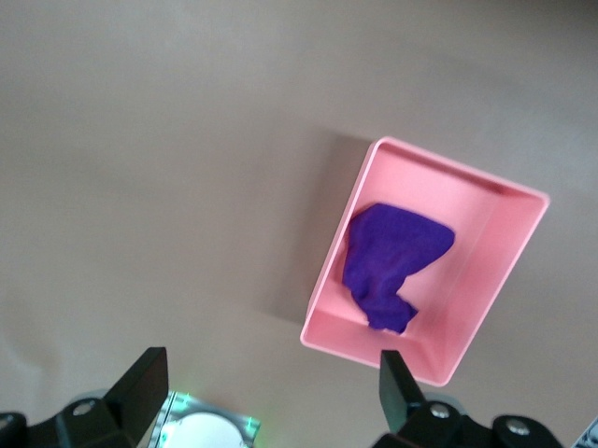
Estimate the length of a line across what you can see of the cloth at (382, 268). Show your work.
True size ~ 17.4 cm
Edges: (361, 309), (412, 212)
Size in the image = sqrt((412 - 361)**2 + (309 - 212)**2) = 110 px
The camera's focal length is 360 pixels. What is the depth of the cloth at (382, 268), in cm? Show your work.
Distance from the camera = focal length * true size / size in the image = 360 * 17.4 / 110 = 56.9 cm
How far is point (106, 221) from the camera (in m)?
0.602
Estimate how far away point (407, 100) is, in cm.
52.6
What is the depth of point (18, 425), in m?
0.099
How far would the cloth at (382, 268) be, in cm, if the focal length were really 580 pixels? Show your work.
Distance from the camera = focal length * true size / size in the image = 580 * 17.4 / 110 = 91.7 cm
